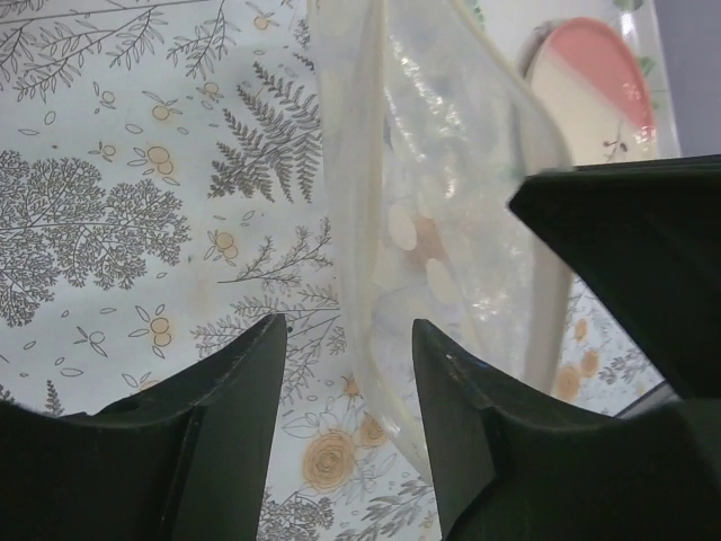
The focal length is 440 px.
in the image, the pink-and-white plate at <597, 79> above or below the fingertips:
above
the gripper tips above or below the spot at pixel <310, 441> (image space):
above
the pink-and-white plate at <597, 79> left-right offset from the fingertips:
24cm to the right
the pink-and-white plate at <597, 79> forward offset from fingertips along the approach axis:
33cm
